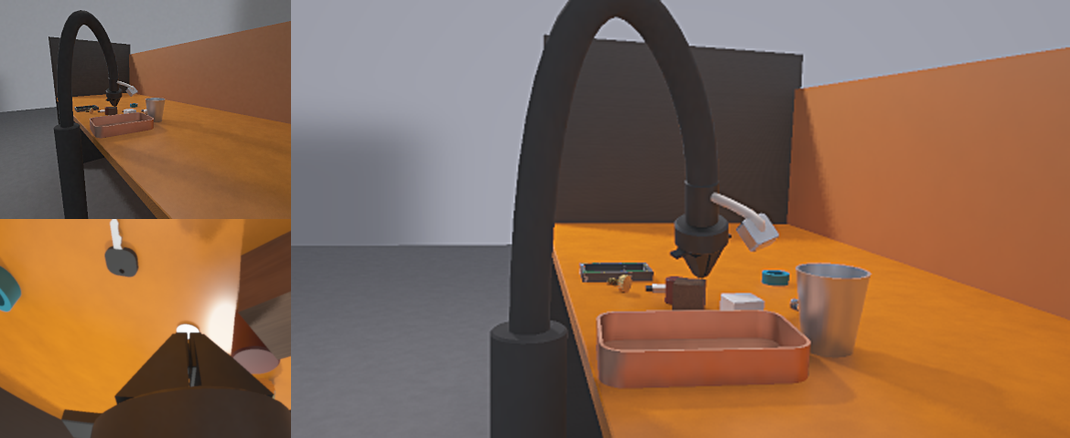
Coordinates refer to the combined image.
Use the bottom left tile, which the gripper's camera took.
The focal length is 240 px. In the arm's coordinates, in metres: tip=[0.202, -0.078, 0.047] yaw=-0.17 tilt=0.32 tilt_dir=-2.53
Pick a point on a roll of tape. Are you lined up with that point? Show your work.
Roll of tape: pixel (0, 283)
Spot straight below the gripper: (198, 295)
Error right in the picture ≈ -0.177 m
Error up in the picture ≈ -0.008 m (measured in the arm's xy plane; from this camera angle, the point appears above the landing spot)
Picture right, in the arm's axes = (cos(yaw), sin(yaw)) = (cos(-0.17), sin(-0.17)) = (0.986, -0.169)
Picture up, in the arm's axes = (-sin(yaw), cos(yaw)) = (0.169, 0.986)
Move = error right * picture right + error up * picture up = -0.177 * (0.986, -0.169) + (-0.008) * (0.169, 0.986) = (-0.176, 0.022) m
Target = tip + move = (0.202, -0.078) + (-0.176, 0.022) = (0.026, -0.056) m
Length of the move = sqrt((-0.176)^2 + 0.022^2) = 0.177 m
Lined up (within 0.02 m)? 0.177 >= 0.02, so no
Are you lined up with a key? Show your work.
Key: pixel (120, 254)
Spot straight below the gripper: (198, 295)
Error right in the picture ≈ -0.050 m
Error up in the picture ≈ 0.028 m
Picture right, in the arm's axes = (cos(yaw), sin(yaw)) = (cos(-0.17), sin(-0.17)) = (0.986, -0.169)
Picture up, in the arm's axes = (-sin(yaw), cos(yaw)) = (0.169, 0.986)
Move = error right * picture right + error up * picture up = -0.050 * (0.986, -0.169) + 0.028 * (0.169, 0.986) = (-0.045, 0.036) m
Target = tip + move = (0.202, -0.078) + (-0.045, 0.036) = (0.157, -0.042) m
Length of the move = sqrt((-0.045)^2 + 0.036^2) = 0.058 m
Lined up (within 0.02 m)? 0.058 >= 0.02, so no
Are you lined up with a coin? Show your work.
Coin: pixel (187, 328)
Spot straight below the gripper: (198, 295)
Error right in the picture ≈ -0.005 m
Error up in the picture ≈ -0.035 m
Picture right, in the arm's axes = (cos(yaw), sin(yaw)) = (cos(-0.17), sin(-0.17)) = (0.986, -0.169)
Picture up, in the arm's axes = (-sin(yaw), cos(yaw)) = (0.169, 0.986)
Move = error right * picture right + error up * picture up = -0.005 * (0.986, -0.169) + (-0.035) * (0.169, 0.986) = (-0.011, -0.034) m
Target = tip + move = (0.202, -0.078) + (-0.011, -0.034) = (0.191, -0.112) m
Length of the move = sqrt((-0.011)^2 + (-0.034)^2) = 0.036 m
Lined up (within 0.02 m)? 0.036 >= 0.02, so no
